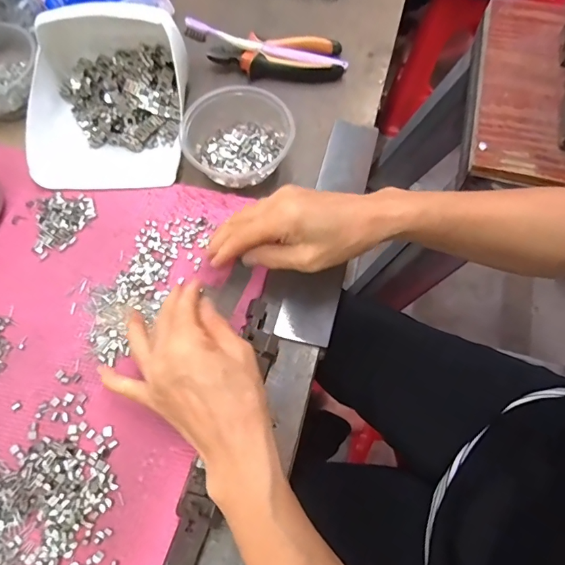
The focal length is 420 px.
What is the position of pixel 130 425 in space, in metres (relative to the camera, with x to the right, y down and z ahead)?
(-0.123, 0.115, 0.338)

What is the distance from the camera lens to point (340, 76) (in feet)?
1.581

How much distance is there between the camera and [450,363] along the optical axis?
489mm

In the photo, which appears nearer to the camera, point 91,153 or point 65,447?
point 65,447

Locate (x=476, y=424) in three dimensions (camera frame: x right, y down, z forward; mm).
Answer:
(208, 152, 451)

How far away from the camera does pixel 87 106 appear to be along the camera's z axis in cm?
45.2

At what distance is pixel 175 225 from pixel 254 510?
0.258 metres

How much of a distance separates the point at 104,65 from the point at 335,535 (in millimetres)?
618

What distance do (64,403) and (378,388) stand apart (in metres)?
0.320

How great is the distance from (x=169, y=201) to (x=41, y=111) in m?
0.165

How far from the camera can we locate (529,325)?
1038 millimetres

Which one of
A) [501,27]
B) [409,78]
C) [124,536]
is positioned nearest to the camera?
[124,536]

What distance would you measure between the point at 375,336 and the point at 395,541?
265mm

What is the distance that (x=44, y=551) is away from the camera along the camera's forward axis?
304 millimetres

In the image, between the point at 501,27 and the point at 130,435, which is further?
the point at 501,27

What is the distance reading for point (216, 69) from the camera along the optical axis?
49.1cm

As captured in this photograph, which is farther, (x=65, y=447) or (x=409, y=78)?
(x=409, y=78)

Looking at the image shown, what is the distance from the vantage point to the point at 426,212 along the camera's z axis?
0.324 meters

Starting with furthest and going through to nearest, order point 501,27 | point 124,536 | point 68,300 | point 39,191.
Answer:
point 501,27, point 39,191, point 68,300, point 124,536

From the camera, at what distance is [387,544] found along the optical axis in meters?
0.522

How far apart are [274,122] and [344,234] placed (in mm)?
183

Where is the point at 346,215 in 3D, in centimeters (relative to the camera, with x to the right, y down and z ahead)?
(4.8, -5.0, 31.4)

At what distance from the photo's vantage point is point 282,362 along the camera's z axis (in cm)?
36.6
